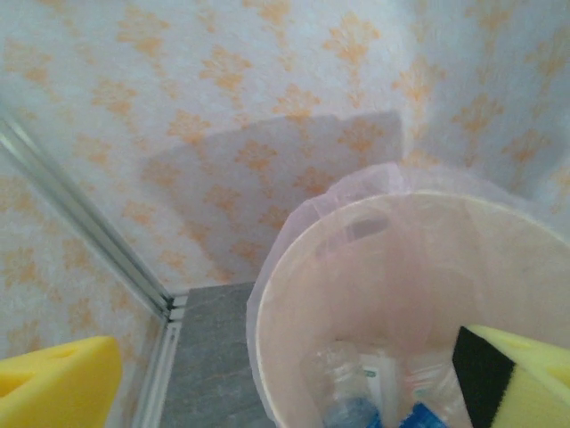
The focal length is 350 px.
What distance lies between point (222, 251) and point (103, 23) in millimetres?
382

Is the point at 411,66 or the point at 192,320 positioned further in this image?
the point at 192,320

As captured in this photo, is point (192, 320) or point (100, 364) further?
point (192, 320)

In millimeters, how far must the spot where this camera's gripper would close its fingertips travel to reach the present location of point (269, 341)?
208

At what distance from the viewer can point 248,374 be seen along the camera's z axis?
563 mm

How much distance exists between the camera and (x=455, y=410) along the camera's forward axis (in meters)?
0.385

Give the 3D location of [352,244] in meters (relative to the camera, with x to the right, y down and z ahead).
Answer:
(0.077, 0.032, 0.379)

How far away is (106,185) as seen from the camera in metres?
0.524

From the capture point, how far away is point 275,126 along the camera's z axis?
448 mm

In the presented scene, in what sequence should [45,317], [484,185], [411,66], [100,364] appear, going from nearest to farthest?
[100,364], [484,185], [411,66], [45,317]

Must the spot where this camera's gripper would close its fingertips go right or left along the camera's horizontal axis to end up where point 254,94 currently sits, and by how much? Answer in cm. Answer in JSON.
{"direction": "left", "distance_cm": 3.3}

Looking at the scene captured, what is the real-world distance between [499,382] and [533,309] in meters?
0.318

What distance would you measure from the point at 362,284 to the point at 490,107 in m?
0.266

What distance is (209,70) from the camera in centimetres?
39.9

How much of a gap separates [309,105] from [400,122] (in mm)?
118

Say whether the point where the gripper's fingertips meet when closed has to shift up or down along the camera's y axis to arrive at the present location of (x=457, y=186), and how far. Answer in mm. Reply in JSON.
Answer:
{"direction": "up", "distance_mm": 61}

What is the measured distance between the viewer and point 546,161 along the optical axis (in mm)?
476

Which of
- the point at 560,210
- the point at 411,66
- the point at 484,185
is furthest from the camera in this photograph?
the point at 560,210

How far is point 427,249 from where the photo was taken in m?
0.381

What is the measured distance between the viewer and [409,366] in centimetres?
47.0

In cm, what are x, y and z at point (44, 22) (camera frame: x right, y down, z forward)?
(-24.8, -20.2, 36.5)

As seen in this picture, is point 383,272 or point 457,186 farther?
point 383,272

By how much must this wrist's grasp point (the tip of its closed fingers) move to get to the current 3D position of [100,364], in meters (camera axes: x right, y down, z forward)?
(-0.046, 0.002, -0.008)

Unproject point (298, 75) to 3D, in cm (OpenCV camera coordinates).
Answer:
(2.1, -15.9, 40.0)

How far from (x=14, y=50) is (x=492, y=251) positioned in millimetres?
547

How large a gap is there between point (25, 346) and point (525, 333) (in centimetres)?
57.2

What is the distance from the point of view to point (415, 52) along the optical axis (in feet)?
1.242
